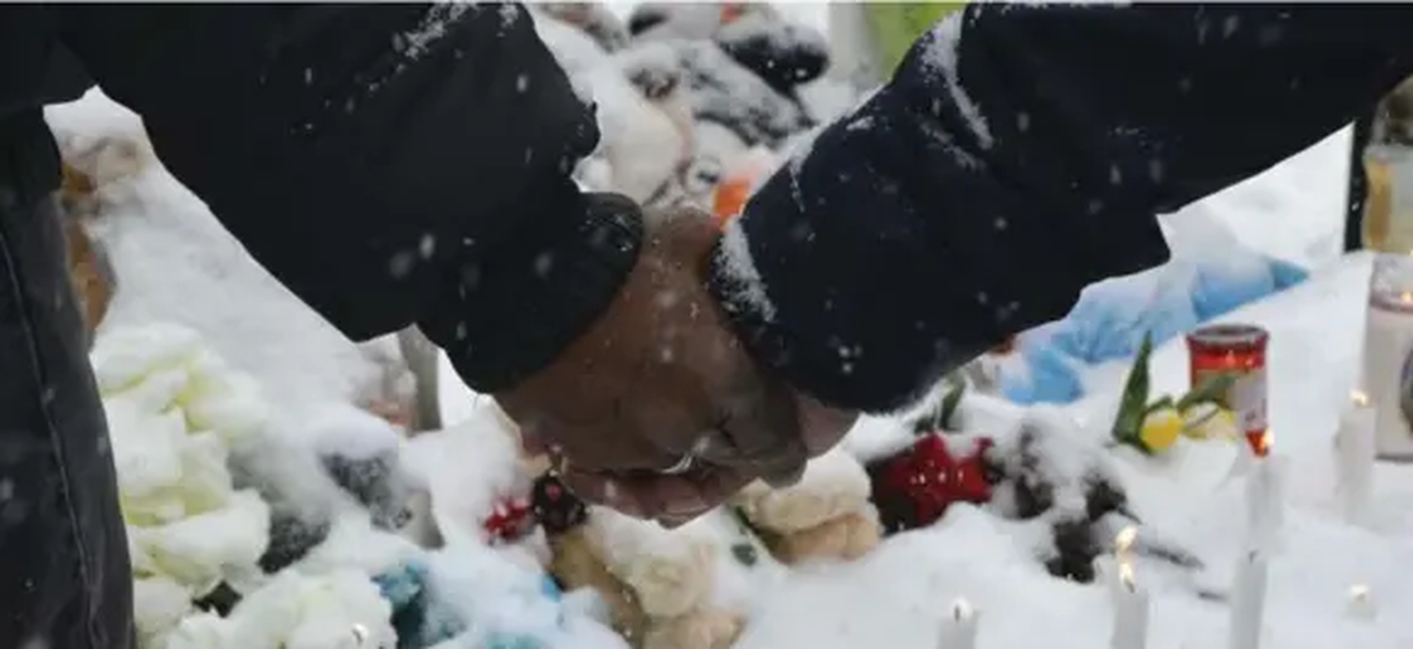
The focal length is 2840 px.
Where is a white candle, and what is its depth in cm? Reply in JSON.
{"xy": [1355, 458], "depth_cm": 215.4}
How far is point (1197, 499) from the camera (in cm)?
215.5
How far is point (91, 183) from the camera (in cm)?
213.2
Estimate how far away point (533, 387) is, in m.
1.586
